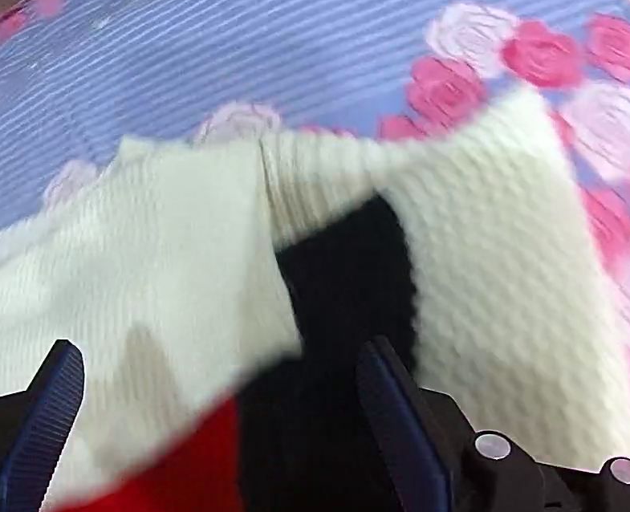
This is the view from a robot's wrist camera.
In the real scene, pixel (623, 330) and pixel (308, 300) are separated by 4.0 inches, point to point.
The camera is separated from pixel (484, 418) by 4.6 inches.
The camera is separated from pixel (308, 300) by 5.7 inches.
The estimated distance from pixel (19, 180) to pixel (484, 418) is 10.1 inches.
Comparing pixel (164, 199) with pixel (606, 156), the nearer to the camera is pixel (606, 156).
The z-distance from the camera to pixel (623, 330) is 5.2 inches.
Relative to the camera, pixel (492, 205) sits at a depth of 5.1 inches.
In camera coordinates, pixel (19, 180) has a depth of 9.5 inches.
